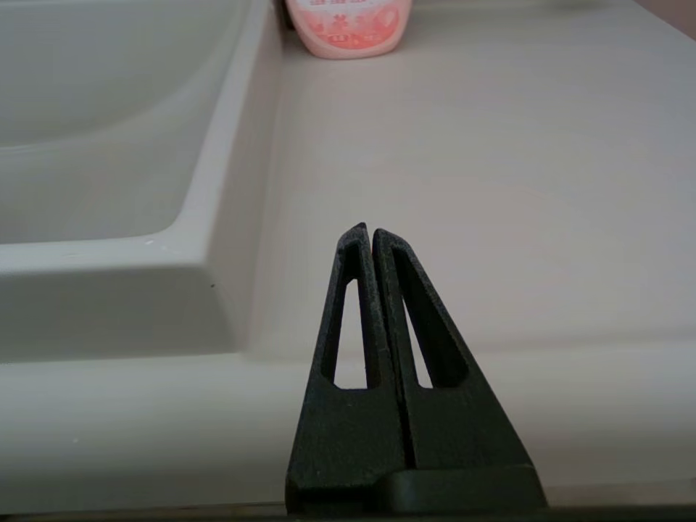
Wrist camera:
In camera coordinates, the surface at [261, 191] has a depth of 0.27 m.
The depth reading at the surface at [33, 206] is 0.37 m.
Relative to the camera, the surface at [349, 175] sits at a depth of 0.29 m.
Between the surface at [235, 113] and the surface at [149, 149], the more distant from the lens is the surface at [149, 149].
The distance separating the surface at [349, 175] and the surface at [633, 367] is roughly 0.18 m.
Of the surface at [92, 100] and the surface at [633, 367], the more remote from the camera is the surface at [92, 100].
